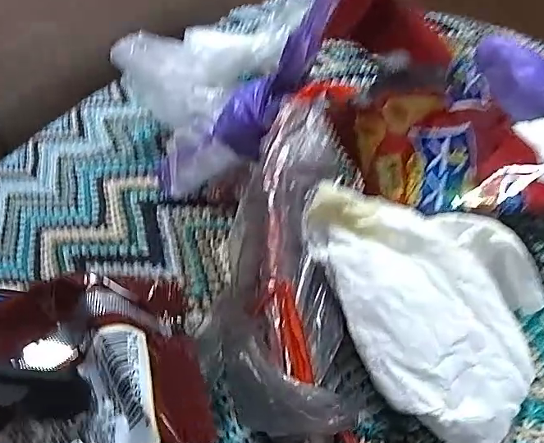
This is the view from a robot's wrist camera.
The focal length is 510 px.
How far into the scene is pixel (455, 234), counting from the camera in centimetres? No need to be exact. Return JSON.

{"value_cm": 13}

Judge whether pixel (80, 114) lies more than 20 centimetres away from the camera. Return JSON.

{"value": true}

how far away is pixel (415, 175) from the camera in this shot
Answer in centimetres. No need to be exact. Return JSON.

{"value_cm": 14}

What distance is pixel (249, 230) from the camera at in centimetres? No need to be exact. Return JSON.

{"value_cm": 14}

Could you estimate how far pixel (203, 202) is from the camera in centimetres? No need to be exact. Return JSON.

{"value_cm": 23}

Which is more close to camera, pixel (306, 352) or pixel (220, 148)? Return JSON.

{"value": "pixel (306, 352)"}

